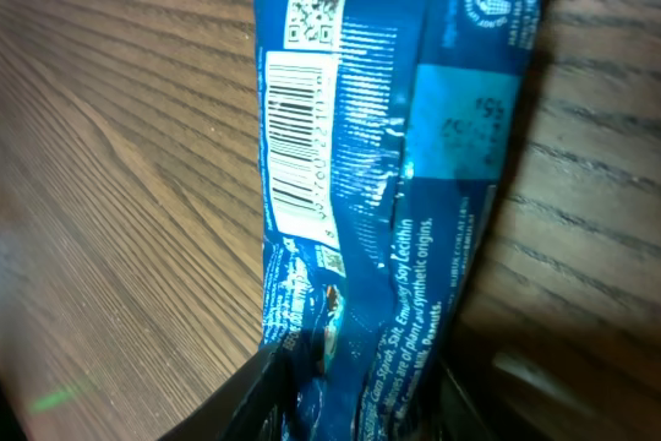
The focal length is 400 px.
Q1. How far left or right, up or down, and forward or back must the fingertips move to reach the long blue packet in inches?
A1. Roughly 0.2 inches to the right, 2.6 inches up and 0.2 inches back.

